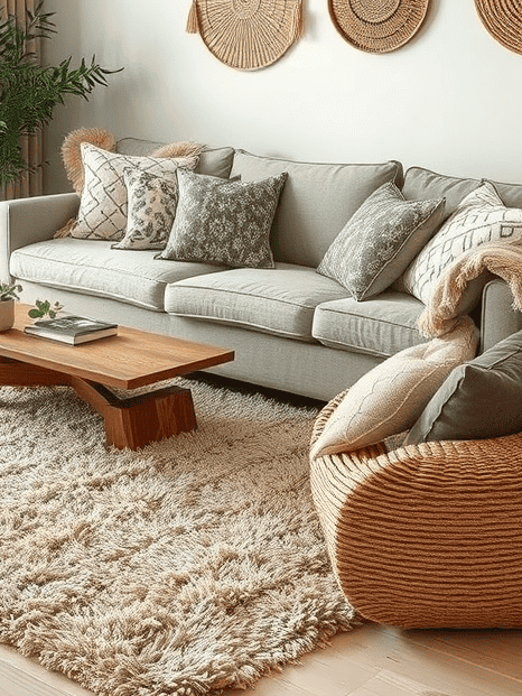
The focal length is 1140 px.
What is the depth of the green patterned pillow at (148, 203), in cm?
493.0
